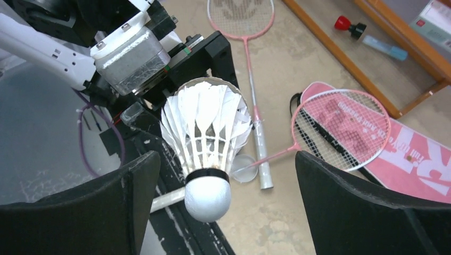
### Work out how far the gripper fingertips are from the white shuttlecock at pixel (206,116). Answer in mm. Format: JSON
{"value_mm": 28}

